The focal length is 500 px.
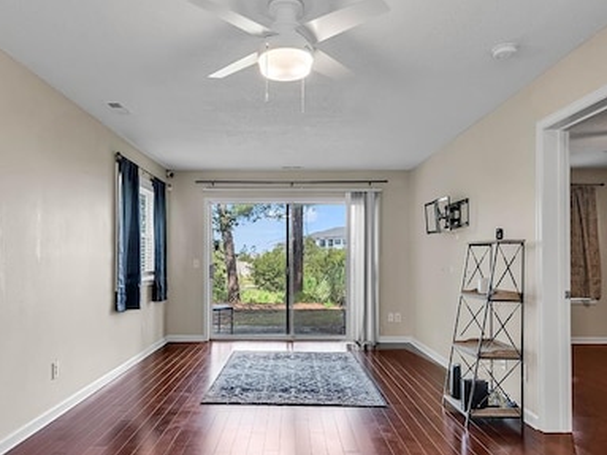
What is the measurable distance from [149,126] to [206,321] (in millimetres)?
3239

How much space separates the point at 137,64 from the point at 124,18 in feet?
2.04

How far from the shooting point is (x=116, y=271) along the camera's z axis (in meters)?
4.86

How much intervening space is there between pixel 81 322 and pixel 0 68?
2.03m

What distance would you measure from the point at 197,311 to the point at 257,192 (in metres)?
1.89

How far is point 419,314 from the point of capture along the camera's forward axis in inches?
264

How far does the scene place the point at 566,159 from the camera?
3.49 metres

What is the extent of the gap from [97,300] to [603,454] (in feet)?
13.1

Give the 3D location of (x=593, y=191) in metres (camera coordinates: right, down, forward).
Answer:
(3.90, -0.47, 7.04)

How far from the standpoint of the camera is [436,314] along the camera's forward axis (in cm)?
589

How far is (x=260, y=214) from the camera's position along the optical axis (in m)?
7.29

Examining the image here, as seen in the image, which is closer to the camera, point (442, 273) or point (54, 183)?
point (54, 183)

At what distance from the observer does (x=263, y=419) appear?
3567 mm

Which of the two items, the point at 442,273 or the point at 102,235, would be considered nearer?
the point at 102,235

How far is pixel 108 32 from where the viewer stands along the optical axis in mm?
2798

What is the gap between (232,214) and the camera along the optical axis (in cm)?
728

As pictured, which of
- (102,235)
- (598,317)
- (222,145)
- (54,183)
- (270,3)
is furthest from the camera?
(598,317)

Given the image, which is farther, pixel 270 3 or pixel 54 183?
pixel 54 183

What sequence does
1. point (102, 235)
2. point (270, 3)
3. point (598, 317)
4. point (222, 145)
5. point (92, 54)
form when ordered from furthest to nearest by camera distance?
point (598, 317) > point (222, 145) > point (102, 235) > point (92, 54) > point (270, 3)

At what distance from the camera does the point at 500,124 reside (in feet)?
13.9

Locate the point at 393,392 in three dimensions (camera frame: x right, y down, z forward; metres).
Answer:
(0.80, 1.47, 4.41)

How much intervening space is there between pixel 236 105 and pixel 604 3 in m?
2.53

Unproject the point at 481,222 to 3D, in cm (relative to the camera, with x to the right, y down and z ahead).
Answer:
(160, -3, 466)
